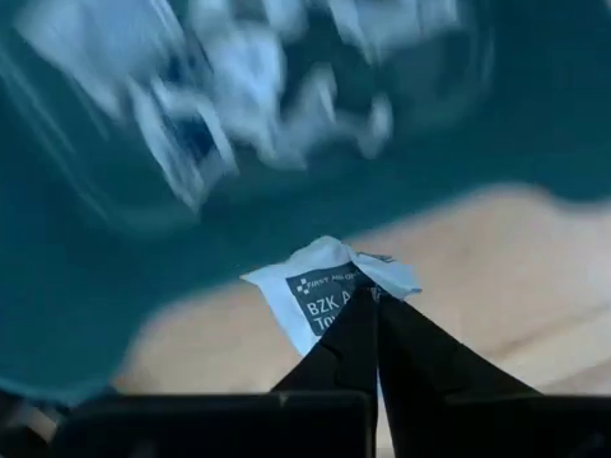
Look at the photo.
- In this picture, how far from the camera is the teal bin seen at (x=75, y=242)?
- About 0.158 m from the camera.
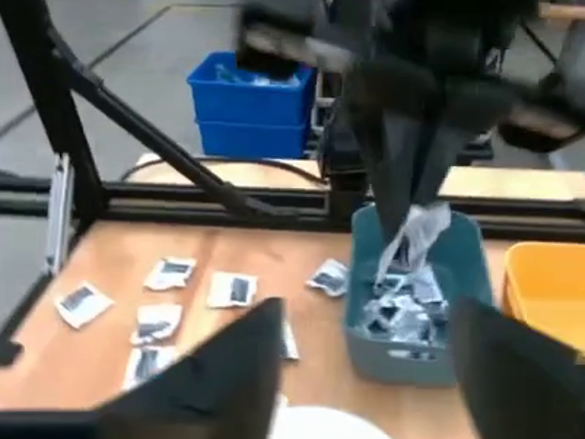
- In this picture, how far from the camera is the spot at (x=466, y=117)?
- About 0.213 m from the camera.
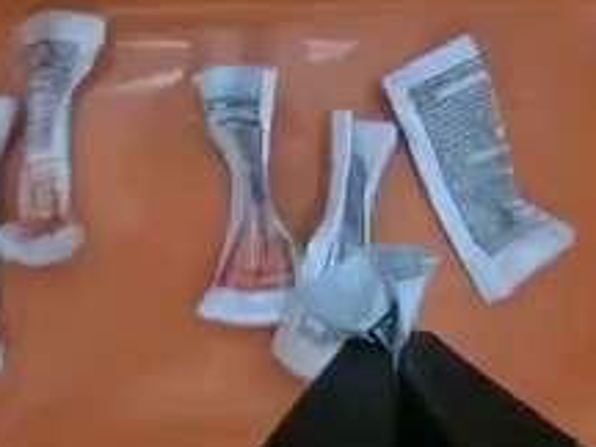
- In this picture, how far from the camera is the spot at (x=15, y=321)?
- About 0.205 m from the camera.
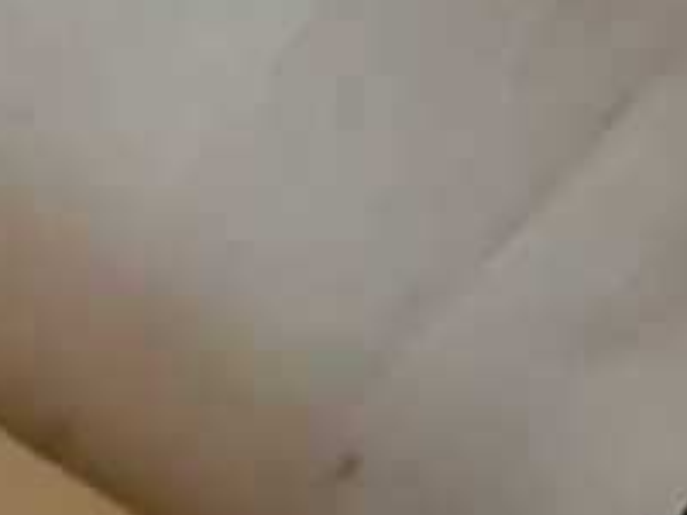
- In this picture, how far from the camera is the spot at (x=565, y=341)?
- About 0.191 m from the camera.
